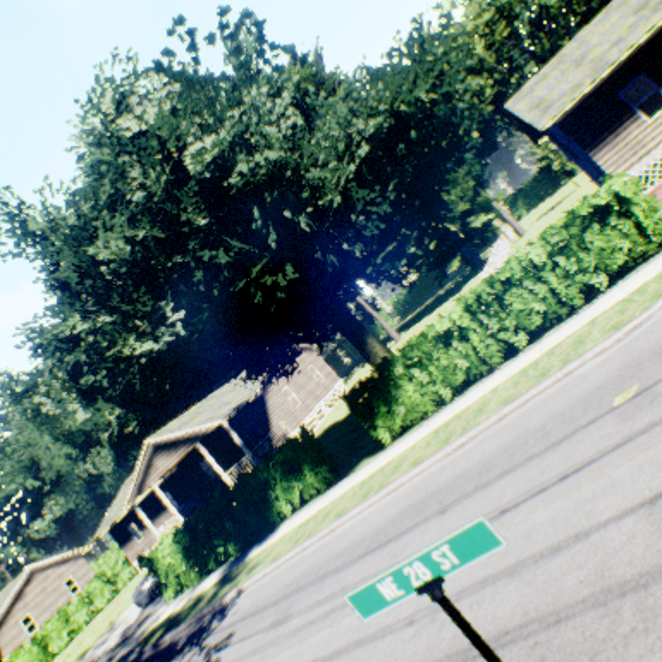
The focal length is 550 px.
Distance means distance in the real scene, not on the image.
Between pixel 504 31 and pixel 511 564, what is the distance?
6219 cm

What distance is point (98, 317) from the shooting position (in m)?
14.8

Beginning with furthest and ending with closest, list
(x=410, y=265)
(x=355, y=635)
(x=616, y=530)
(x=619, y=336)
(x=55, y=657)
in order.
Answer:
(x=55, y=657), (x=410, y=265), (x=619, y=336), (x=355, y=635), (x=616, y=530)

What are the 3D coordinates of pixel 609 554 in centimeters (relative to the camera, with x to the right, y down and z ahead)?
(283, 228, 628)

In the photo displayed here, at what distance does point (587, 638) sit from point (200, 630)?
516 inches

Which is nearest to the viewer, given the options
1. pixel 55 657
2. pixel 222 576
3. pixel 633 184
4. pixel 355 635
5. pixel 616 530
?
pixel 616 530

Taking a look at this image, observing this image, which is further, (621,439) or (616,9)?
(616,9)

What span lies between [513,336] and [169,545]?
1541 centimetres

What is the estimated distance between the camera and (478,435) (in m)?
12.6

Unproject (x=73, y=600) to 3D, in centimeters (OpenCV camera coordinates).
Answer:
(-1940, 1999, 4037)

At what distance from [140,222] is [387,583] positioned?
14006 mm

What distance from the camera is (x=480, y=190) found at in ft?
155

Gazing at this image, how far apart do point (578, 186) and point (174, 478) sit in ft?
129

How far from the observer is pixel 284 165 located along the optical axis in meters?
13.5

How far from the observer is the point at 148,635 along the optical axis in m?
19.8

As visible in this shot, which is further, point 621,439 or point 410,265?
point 410,265

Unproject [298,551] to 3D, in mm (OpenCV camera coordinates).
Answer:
(-975, 5792, 15067)

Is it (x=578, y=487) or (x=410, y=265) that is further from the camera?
(x=410, y=265)

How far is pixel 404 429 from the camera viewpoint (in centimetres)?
1833

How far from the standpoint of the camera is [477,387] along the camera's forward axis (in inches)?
615

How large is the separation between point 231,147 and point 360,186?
17.2 feet

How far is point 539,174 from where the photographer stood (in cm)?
6668

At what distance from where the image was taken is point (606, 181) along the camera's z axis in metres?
15.0
